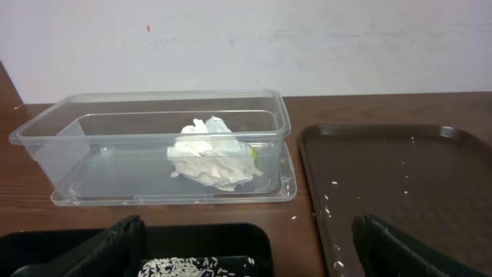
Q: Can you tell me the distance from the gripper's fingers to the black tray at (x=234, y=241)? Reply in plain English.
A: roughly 17.1 centimetres
